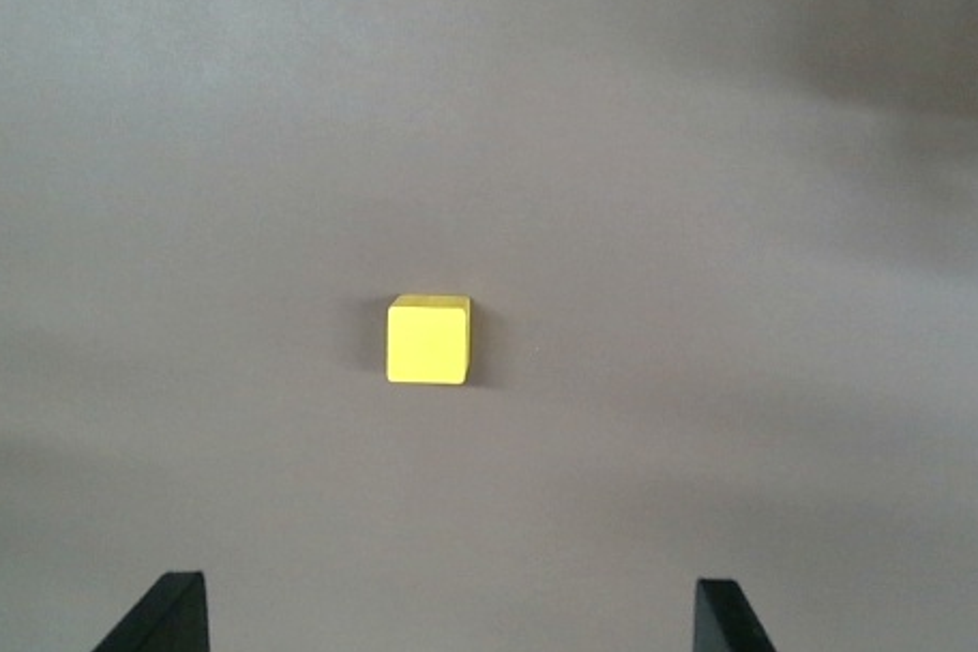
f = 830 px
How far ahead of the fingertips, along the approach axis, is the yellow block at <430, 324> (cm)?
36.5 cm.

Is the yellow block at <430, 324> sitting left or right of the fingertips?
I'm going with left.

